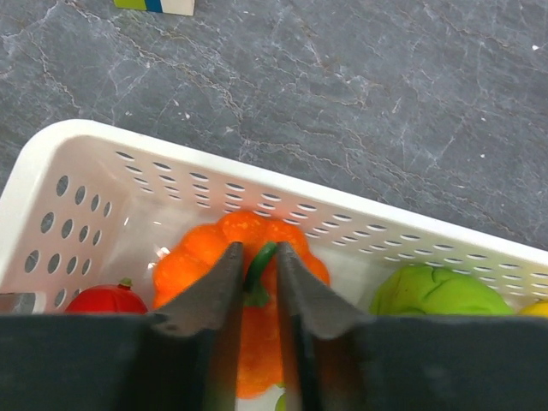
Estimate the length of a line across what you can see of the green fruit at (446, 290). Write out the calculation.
Real span ≈ 5.2 cm
Edge pixels: (378, 290), (492, 290)
Span in pixels = 492 − 378 = 114 px
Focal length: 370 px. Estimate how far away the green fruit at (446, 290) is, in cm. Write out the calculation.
Depth = focal length × real span / span in pixels = 370 × 5.2 / 114 = 16.9 cm
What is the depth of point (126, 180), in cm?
17.5
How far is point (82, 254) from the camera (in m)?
0.17
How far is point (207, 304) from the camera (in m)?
0.08
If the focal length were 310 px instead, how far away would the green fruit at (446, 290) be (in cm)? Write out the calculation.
Depth = focal length × real span / span in pixels = 310 × 5.2 / 114 = 14.1 cm
